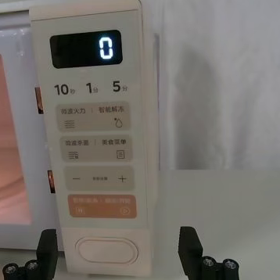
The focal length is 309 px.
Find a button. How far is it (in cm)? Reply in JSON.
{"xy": [105, 250], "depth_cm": 27.7}
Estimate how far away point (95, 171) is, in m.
0.25
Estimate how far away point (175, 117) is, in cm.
57.4
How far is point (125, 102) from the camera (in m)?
0.23
